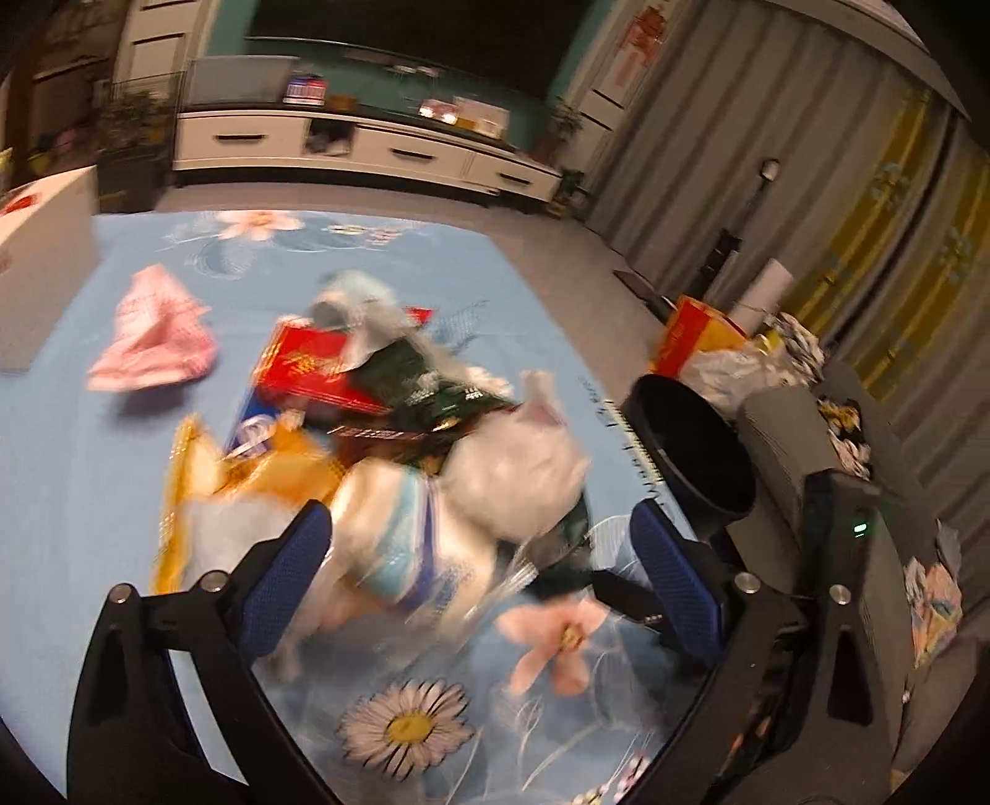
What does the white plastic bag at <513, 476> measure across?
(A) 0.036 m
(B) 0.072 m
(B)
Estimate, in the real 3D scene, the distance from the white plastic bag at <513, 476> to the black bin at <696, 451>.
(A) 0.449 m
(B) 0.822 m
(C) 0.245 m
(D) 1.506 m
(A)
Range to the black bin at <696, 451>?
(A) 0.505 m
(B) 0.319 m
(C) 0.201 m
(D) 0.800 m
(A)
